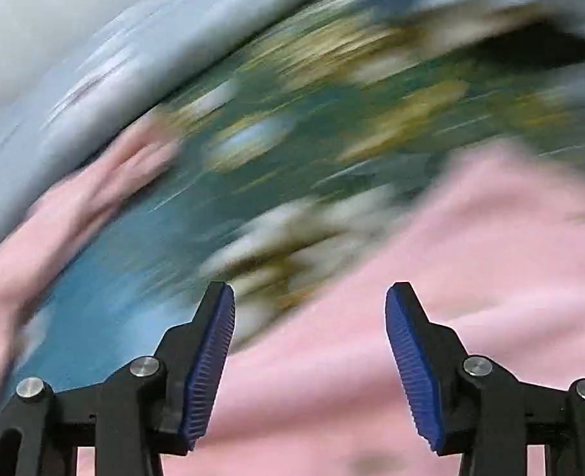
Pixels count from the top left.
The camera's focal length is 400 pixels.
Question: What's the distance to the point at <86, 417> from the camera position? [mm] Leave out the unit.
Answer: 70

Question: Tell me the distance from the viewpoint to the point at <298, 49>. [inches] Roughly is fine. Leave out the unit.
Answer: 18

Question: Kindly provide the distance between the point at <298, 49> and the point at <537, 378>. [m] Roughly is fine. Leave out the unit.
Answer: 0.45

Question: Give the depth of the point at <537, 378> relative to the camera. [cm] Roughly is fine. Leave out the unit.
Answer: 15

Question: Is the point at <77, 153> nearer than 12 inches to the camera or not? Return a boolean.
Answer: false

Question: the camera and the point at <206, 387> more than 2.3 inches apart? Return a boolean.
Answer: true

